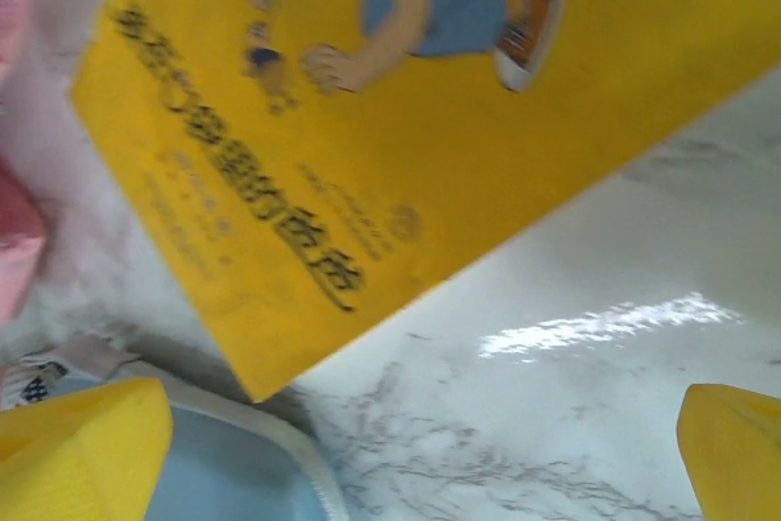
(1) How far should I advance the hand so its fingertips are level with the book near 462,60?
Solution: around 4.3 cm
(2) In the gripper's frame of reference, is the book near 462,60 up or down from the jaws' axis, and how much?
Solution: up: 5.5 cm
